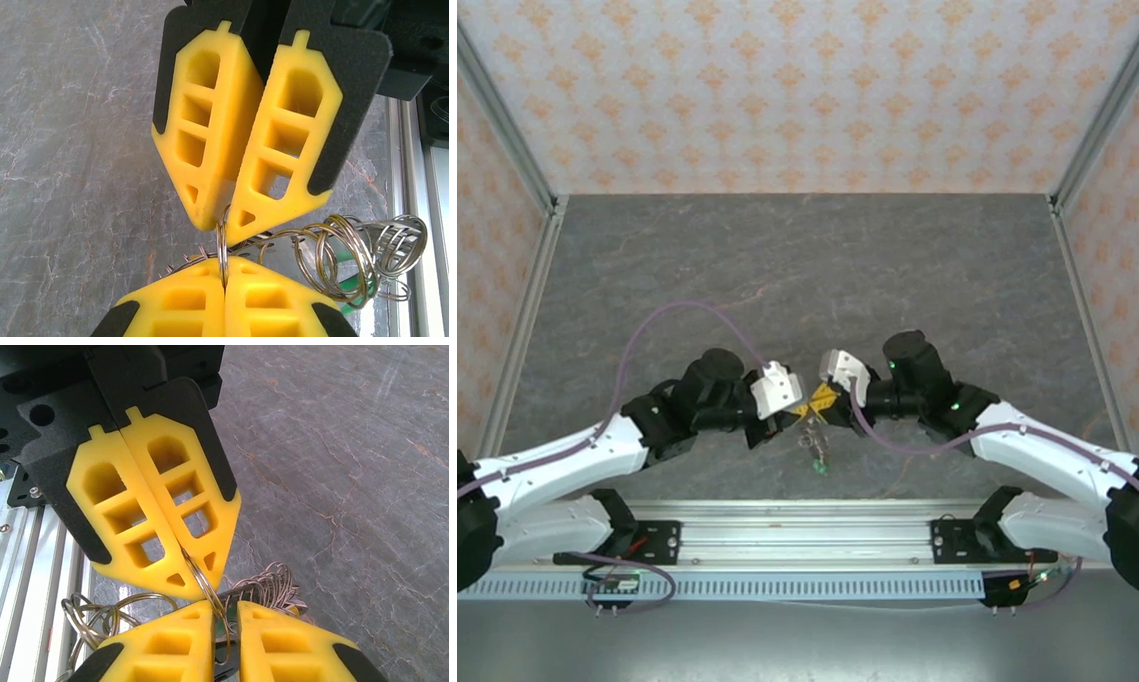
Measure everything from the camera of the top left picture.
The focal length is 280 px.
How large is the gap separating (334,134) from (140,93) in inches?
12.94

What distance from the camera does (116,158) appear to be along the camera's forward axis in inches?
11.82

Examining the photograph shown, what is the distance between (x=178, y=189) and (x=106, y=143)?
0.250 metres

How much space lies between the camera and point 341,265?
22.3cm

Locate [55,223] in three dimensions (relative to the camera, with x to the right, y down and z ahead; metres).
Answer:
(-0.158, 0.052, 0.262)

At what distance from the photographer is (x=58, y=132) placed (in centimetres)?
32.8

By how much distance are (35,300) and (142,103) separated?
231 mm

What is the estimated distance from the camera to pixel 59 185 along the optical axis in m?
0.285

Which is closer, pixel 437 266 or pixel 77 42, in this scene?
pixel 437 266

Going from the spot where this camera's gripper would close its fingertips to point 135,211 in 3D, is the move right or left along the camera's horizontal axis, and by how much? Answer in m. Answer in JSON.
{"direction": "left", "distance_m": 0.083}

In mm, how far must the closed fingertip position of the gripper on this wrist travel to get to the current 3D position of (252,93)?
61

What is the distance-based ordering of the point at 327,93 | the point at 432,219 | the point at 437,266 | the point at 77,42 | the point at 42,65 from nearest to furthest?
1. the point at 327,93
2. the point at 437,266
3. the point at 432,219
4. the point at 42,65
5. the point at 77,42

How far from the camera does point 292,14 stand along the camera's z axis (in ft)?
0.222

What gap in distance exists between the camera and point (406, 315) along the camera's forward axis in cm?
20.1

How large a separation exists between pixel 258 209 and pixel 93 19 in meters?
0.526

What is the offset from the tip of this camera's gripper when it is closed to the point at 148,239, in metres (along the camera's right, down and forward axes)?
(-0.066, 0.028, 0.153)

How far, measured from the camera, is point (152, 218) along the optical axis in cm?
25.8

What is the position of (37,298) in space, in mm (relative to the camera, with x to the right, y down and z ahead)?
(-151, 107, 225)

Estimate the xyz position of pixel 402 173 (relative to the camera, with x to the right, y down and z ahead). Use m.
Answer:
(0.178, 0.005, 0.268)

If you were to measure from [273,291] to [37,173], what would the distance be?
31.0 cm

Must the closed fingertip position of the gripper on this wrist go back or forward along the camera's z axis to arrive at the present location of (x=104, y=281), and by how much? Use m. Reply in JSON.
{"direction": "forward", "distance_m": 0.136}

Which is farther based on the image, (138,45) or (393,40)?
(138,45)

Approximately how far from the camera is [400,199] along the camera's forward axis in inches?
9.99

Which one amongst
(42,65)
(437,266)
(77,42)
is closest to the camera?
(437,266)

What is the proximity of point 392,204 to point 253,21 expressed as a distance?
0.779ft

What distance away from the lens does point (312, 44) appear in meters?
0.067
